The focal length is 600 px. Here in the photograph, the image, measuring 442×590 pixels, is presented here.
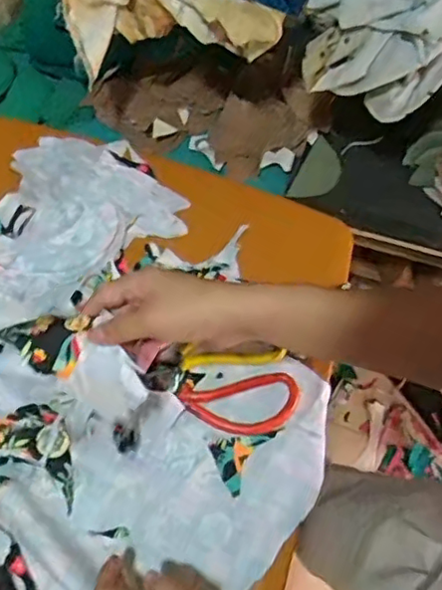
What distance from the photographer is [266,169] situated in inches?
32.26

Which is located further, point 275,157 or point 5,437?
point 275,157

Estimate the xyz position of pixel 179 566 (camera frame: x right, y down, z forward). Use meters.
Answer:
(-0.034, 0.216, 0.514)

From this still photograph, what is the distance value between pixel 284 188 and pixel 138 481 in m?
0.446

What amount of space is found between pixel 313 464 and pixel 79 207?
348 mm

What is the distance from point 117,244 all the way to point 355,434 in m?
0.813

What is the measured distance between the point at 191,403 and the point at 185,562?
0.420 ft

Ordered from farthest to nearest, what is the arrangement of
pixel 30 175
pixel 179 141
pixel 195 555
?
pixel 179 141
pixel 30 175
pixel 195 555

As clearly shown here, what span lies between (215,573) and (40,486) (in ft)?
0.532

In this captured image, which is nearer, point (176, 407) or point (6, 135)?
point (176, 407)

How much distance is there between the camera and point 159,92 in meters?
0.838

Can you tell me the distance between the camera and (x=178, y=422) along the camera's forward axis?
563mm

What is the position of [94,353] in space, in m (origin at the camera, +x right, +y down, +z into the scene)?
(-0.092, 0.041, 0.442)

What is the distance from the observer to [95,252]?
0.623 meters

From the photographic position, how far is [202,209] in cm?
71.0

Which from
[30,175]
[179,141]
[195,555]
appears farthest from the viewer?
[179,141]

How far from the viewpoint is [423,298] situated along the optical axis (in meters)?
0.401

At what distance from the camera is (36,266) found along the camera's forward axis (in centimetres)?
61.0

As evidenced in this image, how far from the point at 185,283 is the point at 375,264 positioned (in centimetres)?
66.4

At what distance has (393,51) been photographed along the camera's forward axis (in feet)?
1.845

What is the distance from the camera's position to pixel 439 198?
787 mm

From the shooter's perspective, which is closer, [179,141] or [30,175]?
[30,175]

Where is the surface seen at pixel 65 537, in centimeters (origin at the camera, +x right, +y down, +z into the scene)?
(-12.8, 19.6, 51.8)
